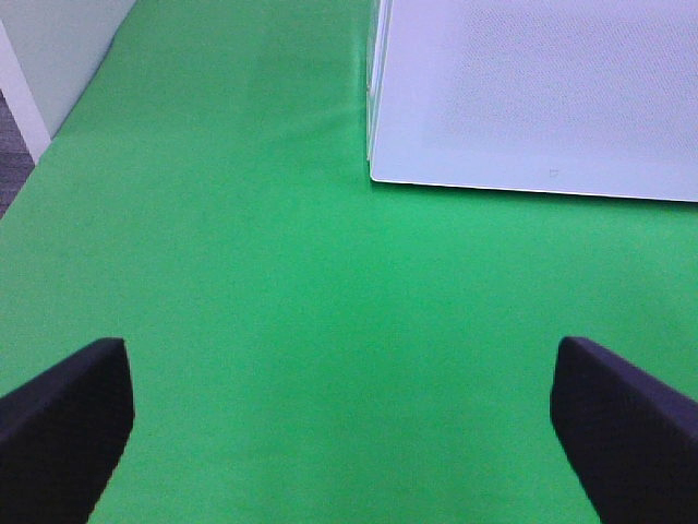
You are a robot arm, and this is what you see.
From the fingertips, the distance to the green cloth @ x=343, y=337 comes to 27.9 centimeters.
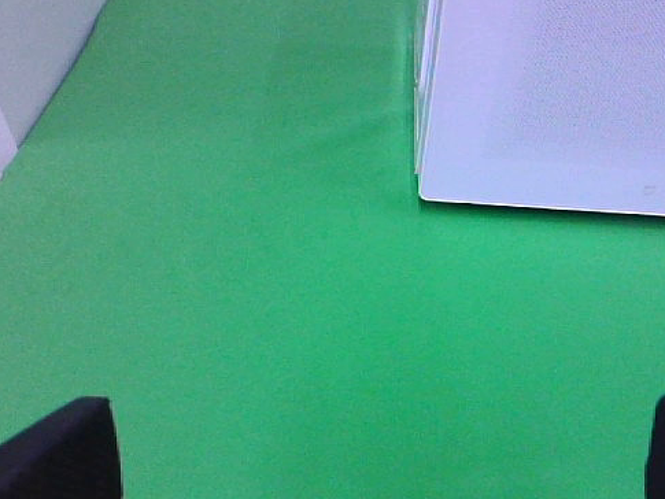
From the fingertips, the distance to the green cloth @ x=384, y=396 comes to 27.9 centimeters.
